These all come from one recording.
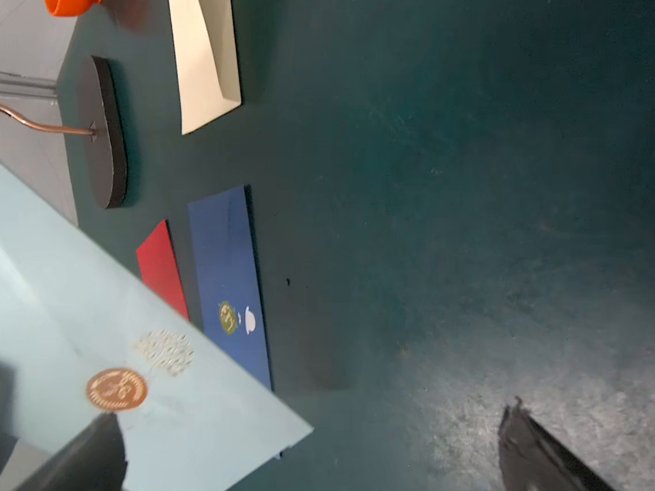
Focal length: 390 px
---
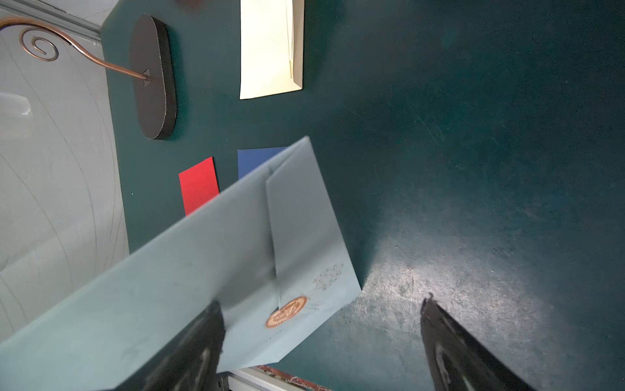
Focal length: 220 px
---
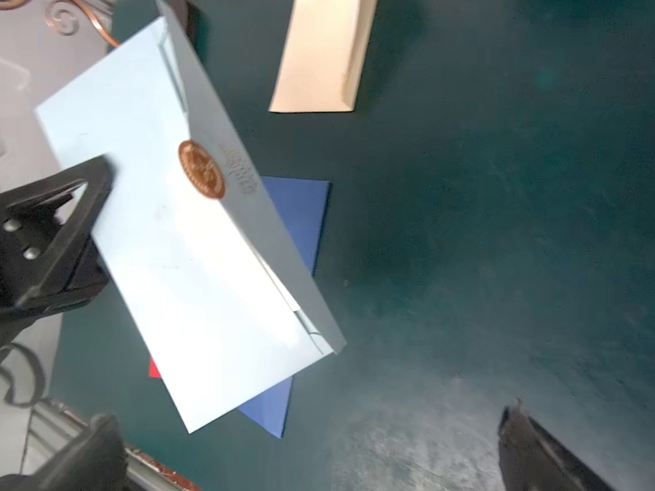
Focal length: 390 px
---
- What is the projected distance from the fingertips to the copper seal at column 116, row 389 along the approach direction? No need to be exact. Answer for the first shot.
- Along where the gripper points, the separation between its tips and the copper seal at column 116, row 389 is 8 cm.
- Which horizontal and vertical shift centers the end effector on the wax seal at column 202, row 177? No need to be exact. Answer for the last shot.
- To point right at the wax seal at column 202, row 177, I need to shift 5 cm to the left and 2 cm up.
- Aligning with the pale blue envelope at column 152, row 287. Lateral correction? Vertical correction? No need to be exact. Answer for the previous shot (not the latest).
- The in-plane displacement between the gripper axis and the pale blue envelope at column 152, row 287 amounts to 6 cm to the left and 3 cm up.
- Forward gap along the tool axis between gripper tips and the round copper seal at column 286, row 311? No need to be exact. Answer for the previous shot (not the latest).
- Along where the gripper points, the separation between its tips and the round copper seal at column 286, row 311 is 4 cm.
